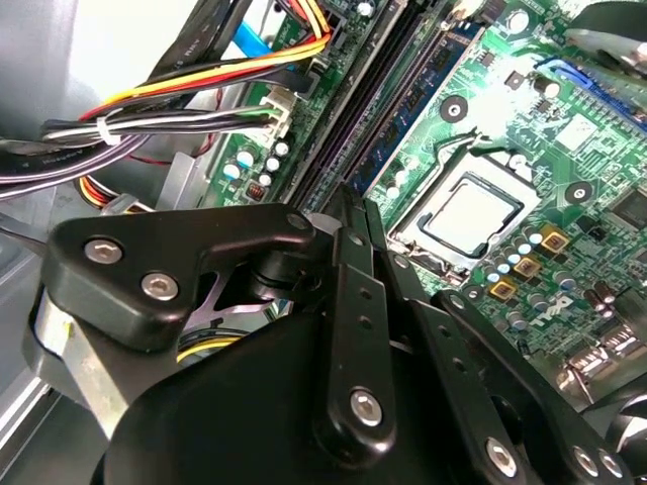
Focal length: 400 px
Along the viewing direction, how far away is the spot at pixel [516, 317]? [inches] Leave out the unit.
9.0
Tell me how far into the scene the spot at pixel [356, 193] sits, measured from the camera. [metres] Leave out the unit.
0.169
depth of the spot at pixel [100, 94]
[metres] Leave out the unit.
0.201
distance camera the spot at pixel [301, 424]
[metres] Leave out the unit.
0.065
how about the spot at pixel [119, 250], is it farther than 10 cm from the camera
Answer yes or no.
No.
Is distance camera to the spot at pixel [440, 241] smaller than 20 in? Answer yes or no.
Yes.
